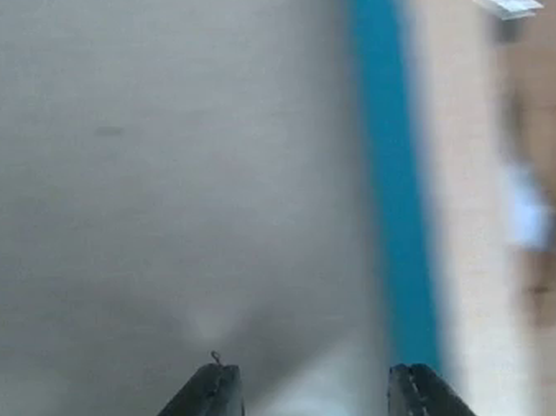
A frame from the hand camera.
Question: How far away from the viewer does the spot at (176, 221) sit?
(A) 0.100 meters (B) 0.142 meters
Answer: A

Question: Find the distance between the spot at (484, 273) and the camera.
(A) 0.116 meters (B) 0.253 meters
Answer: A

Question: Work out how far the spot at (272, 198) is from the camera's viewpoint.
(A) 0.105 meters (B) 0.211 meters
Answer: A

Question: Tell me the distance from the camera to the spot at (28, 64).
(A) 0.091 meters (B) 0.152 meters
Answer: A

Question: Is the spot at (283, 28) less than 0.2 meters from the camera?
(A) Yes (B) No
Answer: A

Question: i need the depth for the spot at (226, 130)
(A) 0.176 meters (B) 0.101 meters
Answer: B

